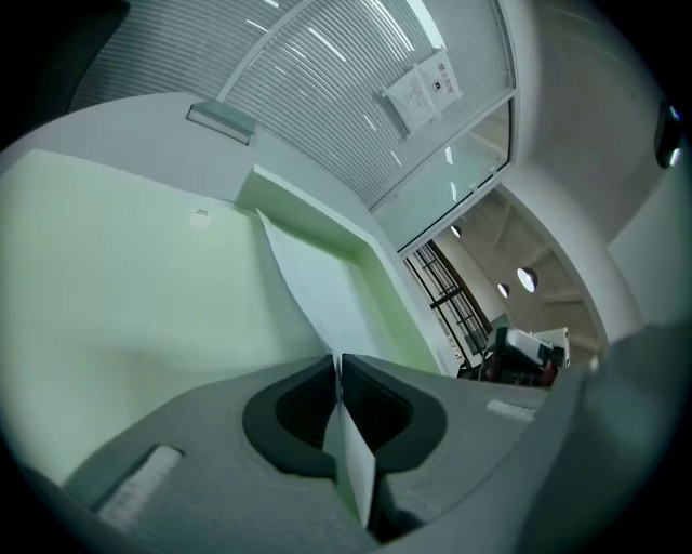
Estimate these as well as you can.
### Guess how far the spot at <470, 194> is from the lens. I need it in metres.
1.454 metres, roughly.

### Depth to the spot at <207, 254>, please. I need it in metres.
Roughly 0.117 metres.

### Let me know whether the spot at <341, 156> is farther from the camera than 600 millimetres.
yes

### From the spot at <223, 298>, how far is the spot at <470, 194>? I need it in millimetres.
It's about 2236 millimetres.

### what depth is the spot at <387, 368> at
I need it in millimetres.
84 millimetres from the camera.

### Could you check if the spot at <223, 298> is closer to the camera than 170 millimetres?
yes

